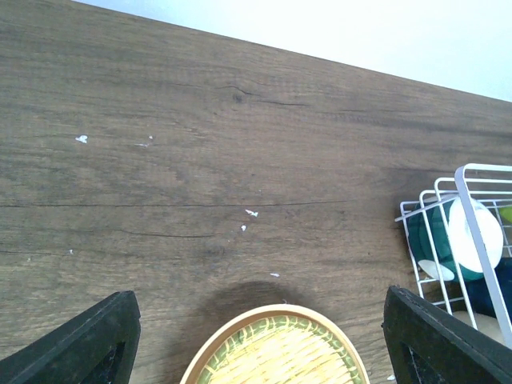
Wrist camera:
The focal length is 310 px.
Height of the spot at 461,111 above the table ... 0.0 inches
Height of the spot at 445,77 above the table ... 0.8 inches
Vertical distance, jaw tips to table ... 8.6 inches
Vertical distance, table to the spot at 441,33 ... 3.6 inches
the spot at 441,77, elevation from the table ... 0.7 inches
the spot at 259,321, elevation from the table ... 1.1 inches
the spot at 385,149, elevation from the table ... 0.0 inches
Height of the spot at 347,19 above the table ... 2.7 inches
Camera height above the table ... 12.3 inches
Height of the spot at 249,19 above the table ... 1.3 inches
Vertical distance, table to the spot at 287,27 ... 1.4 inches
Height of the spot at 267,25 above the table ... 1.2 inches
